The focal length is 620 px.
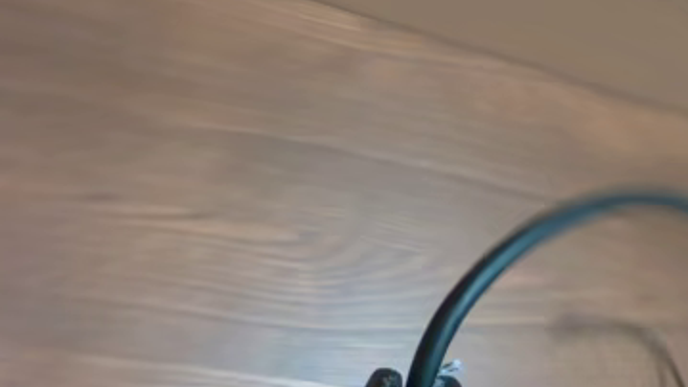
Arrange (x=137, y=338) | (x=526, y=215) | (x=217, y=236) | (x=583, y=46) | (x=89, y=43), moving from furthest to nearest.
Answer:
(x=583, y=46), (x=526, y=215), (x=89, y=43), (x=217, y=236), (x=137, y=338)

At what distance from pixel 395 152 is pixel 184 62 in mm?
212

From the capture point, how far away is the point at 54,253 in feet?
1.632

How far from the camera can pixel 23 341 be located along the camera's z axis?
1.536ft

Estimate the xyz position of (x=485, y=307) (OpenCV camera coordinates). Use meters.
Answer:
(0.131, 0.105, 0.564)

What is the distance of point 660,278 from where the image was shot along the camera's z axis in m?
0.625

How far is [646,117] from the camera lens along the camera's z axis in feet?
2.355

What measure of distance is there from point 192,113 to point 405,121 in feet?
0.662

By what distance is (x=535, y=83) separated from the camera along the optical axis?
27.27 inches

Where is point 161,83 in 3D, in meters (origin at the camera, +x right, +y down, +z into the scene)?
(-0.159, -0.098, 0.577)

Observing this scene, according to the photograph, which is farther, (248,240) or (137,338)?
(248,240)

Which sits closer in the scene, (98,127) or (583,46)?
(98,127)

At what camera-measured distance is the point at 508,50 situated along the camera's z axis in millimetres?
685

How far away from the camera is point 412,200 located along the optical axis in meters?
0.592

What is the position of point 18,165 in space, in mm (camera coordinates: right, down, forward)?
(-250, -22, 518)

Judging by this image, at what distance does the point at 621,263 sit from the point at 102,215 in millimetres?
492

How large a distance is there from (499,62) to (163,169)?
38.0 centimetres

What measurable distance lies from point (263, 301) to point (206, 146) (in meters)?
0.146

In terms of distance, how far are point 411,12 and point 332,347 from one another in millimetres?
356

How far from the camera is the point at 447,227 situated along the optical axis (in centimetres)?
58.8

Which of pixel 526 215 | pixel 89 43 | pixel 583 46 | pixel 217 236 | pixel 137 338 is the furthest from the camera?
pixel 583 46

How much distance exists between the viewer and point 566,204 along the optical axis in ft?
2.079

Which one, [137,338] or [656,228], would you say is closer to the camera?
[137,338]
